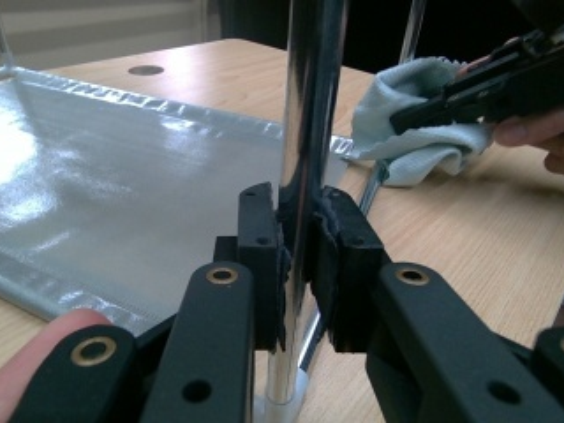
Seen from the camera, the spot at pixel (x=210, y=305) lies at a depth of 6.5 centimeters.
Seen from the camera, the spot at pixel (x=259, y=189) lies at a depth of 10.7 centimeters.
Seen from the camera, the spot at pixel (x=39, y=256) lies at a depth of 21.3 centimeters.
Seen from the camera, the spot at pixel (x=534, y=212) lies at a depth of 29.4 centimeters.
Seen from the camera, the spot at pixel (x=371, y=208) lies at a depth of 28.2 centimeters.
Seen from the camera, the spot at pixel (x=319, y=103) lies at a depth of 7.8 centimeters.
